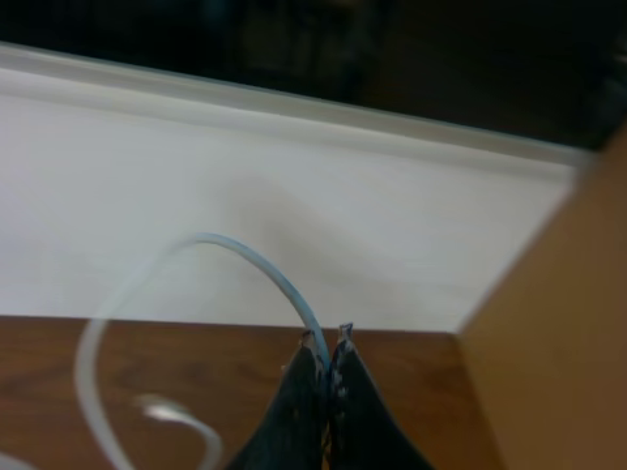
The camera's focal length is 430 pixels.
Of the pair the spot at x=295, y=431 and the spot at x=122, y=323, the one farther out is the spot at x=122, y=323.
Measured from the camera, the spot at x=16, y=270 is 54 centimeters away.
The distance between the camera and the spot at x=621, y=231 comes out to 49 centimeters.
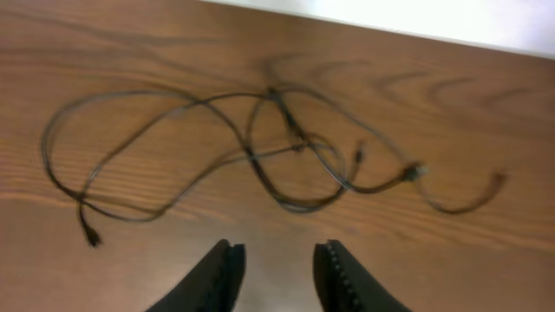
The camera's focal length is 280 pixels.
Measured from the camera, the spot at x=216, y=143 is 44 centimeters away.
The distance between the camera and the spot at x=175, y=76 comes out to 45 centimeters.
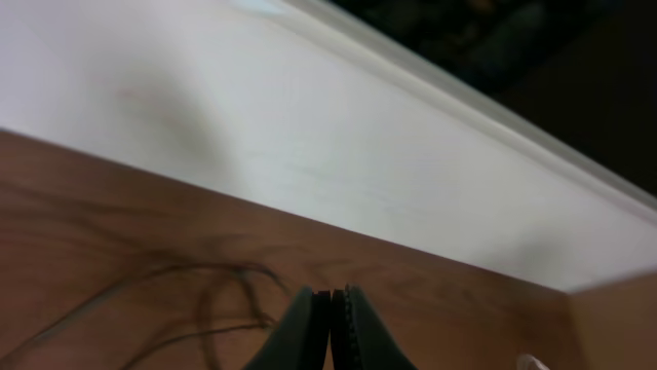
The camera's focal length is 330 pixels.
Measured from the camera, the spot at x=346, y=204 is 63 centimeters away.
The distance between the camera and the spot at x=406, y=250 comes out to 77 centimeters.
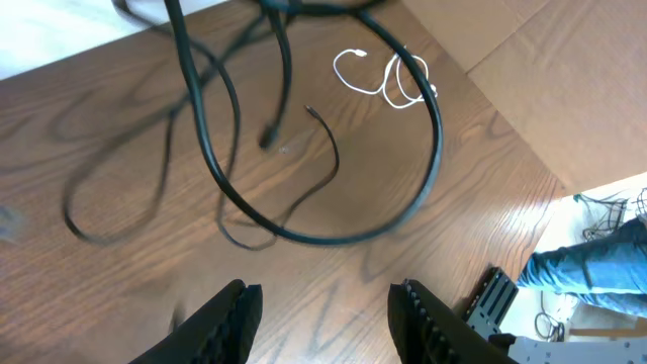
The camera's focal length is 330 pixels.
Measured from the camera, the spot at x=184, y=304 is 44 centimeters away.
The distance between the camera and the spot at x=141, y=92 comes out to 52 centimeters.
